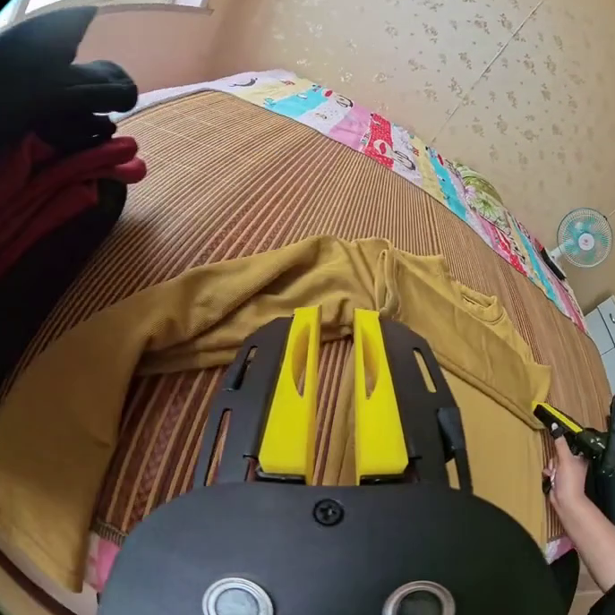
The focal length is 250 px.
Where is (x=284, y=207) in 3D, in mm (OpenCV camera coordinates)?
(-39, -156, 380)

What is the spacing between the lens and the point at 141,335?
0.533ft

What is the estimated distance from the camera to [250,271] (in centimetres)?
25.4

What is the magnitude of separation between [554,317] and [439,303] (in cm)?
80.7

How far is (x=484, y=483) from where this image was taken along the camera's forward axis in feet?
0.711

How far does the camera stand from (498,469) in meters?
0.233

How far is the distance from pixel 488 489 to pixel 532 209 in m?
1.768

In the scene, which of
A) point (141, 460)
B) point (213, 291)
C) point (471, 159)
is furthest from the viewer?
point (471, 159)

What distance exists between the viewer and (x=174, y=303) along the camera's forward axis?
194 mm

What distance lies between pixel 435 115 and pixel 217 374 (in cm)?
155.0

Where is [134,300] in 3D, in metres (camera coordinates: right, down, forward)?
(-0.143, -0.007, 0.184)

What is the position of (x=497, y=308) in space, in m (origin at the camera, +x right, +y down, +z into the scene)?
(0.395, -0.001, 0.433)

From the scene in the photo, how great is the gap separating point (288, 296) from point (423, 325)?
192 millimetres

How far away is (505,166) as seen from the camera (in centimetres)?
104.8

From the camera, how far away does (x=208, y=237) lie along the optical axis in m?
0.294

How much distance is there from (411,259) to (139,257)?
0.381m

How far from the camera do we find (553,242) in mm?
1215

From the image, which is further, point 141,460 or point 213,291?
point 213,291

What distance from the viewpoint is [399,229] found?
1.564ft

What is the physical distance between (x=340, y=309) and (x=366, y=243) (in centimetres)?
13.6

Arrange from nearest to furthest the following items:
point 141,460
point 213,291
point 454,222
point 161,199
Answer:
point 141,460, point 213,291, point 161,199, point 454,222

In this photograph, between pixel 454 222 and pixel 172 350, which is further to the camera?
pixel 454 222
